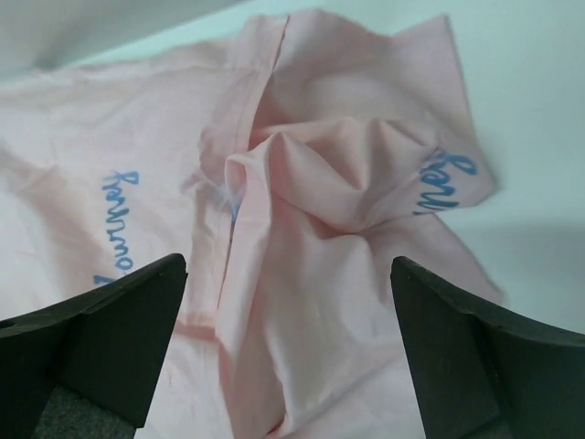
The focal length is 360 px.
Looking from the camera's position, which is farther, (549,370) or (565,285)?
(565,285)

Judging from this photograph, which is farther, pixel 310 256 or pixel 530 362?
pixel 310 256

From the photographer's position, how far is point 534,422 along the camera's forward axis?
62 mm

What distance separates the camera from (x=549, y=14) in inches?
10.31

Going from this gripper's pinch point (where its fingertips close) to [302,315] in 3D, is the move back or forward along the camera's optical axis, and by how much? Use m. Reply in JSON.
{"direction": "forward", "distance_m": 0.099}

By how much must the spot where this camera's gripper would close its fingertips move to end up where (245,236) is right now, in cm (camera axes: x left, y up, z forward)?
(3.2, 0.6, 10.0)

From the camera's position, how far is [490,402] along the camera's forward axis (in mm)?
71

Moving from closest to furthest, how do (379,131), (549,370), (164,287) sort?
1. (549,370)
2. (164,287)
3. (379,131)

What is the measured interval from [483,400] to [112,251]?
325 millimetres

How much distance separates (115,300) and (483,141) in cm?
27.7

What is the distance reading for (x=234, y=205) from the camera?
0.862 feet

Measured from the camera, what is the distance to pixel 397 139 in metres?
0.243

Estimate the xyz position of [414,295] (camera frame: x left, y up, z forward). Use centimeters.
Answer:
(-3.7, -2.6, 11.8)

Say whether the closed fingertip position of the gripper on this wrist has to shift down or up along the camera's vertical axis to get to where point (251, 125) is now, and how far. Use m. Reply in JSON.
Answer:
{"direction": "up", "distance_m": 0.081}

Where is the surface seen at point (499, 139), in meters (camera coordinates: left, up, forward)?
(-0.153, 0.059, 0.273)

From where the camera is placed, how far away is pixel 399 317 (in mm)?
136

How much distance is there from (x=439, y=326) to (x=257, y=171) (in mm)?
154

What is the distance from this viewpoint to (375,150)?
0.789 feet

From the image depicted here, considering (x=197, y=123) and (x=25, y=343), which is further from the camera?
(x=197, y=123)

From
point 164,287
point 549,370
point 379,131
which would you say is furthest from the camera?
point 379,131

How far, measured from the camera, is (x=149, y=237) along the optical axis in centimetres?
30.1

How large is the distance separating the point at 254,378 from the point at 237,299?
56 millimetres

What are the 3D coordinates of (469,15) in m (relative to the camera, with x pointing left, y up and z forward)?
(-0.135, 0.162, 0.285)

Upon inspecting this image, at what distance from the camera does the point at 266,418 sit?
25.2 centimetres

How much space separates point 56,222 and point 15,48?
0.277 m

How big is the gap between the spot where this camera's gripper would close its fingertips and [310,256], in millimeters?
106

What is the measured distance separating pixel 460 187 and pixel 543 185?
0.192ft
